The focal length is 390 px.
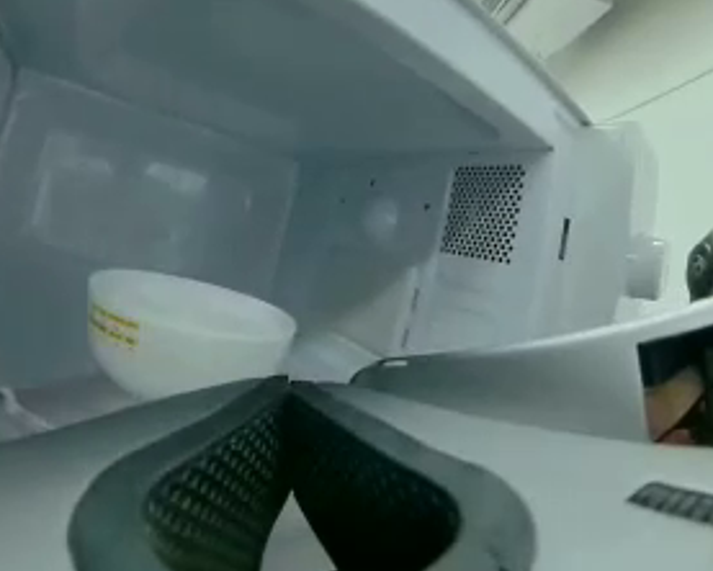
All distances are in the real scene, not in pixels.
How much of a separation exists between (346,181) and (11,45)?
0.267m

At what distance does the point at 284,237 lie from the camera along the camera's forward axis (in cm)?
37.8

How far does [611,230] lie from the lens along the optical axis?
205 mm

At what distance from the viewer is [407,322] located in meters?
0.250

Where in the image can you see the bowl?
[186,327]

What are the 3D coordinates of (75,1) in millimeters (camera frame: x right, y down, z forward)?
(-118, -115, 108)

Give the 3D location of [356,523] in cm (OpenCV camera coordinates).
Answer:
(0.1, 5.6, 9.0)

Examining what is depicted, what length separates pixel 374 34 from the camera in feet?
0.370

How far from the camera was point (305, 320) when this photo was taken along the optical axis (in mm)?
336

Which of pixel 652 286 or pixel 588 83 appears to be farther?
pixel 588 83

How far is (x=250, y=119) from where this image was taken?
0.875 feet

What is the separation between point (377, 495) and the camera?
8.2cm

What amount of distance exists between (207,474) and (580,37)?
366.3 cm

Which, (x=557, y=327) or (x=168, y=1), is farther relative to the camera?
(x=557, y=327)

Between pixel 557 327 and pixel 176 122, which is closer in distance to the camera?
pixel 557 327

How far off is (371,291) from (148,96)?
8.89 inches

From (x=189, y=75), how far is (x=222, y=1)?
10.6 centimetres

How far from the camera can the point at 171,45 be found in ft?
0.485
